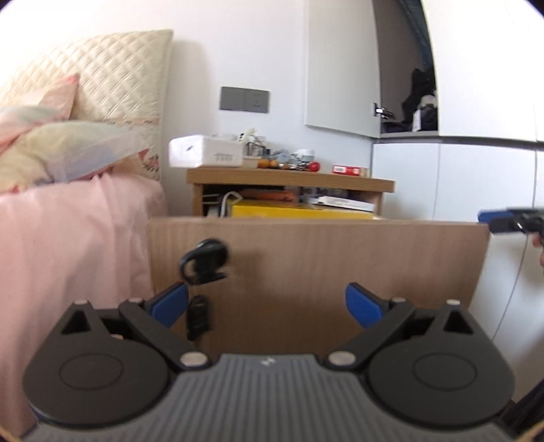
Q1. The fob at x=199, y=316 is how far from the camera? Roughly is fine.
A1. 16 cm

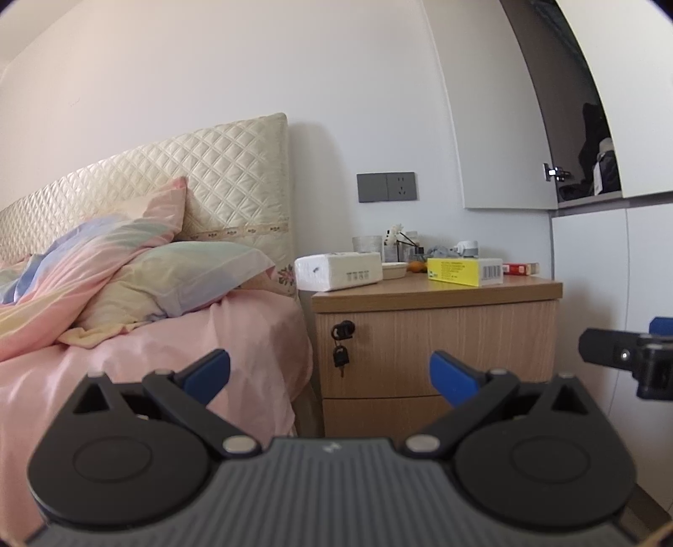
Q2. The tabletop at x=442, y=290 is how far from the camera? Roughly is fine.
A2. 43 cm

